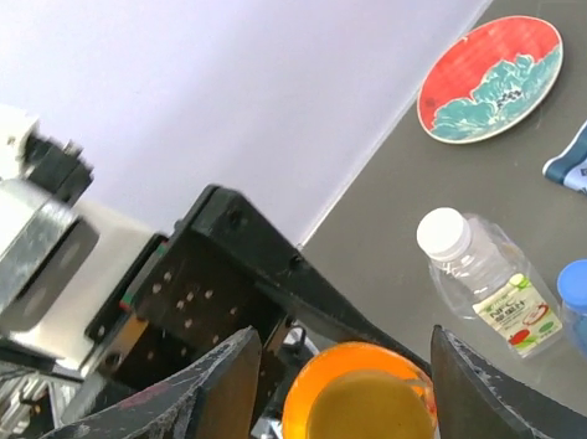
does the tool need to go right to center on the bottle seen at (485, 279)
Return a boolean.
true

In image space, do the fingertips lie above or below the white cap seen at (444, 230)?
below

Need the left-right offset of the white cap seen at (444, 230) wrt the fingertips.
right 7 centimeters

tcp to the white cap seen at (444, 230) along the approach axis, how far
19 centimeters

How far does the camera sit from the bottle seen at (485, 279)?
40 centimeters

